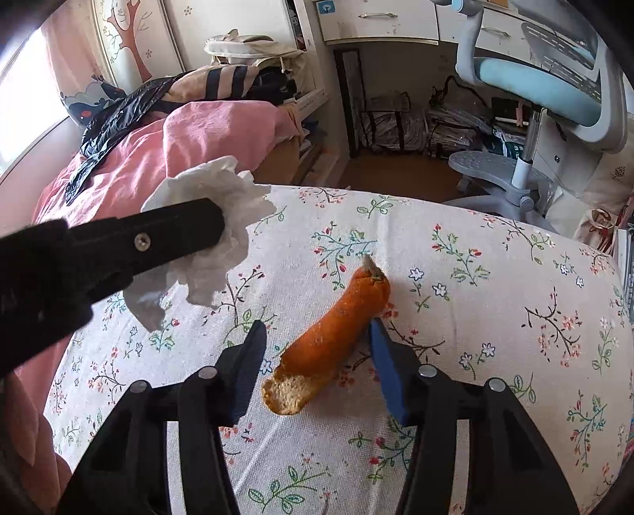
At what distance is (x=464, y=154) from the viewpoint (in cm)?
67.2

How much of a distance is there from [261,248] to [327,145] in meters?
0.910

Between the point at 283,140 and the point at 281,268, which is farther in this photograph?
the point at 283,140

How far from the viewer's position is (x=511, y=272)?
125mm

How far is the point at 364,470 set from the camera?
0.271ft

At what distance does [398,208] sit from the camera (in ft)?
0.597

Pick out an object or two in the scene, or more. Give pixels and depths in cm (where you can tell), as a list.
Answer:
- cloth [476,301]: 12.2 cm
- orange peel [325,341]: 10.8 cm
- black plastic bag [115,119]
- tissue [232,243]: 9.4 cm

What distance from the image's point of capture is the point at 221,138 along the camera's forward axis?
34.5 cm

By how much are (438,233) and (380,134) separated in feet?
3.558

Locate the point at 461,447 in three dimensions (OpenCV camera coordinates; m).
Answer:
(0.070, 0.088, 0.077)

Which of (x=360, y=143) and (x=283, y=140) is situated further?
(x=360, y=143)

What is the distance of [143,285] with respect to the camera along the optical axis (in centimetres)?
7.4

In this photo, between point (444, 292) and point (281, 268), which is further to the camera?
point (281, 268)

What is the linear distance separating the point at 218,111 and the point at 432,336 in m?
0.490

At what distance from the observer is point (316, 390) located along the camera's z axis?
0.326 ft

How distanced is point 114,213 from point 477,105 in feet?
4.911

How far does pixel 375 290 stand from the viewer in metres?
0.122

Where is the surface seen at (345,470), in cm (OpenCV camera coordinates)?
(1.3, 9.6, 8.4)
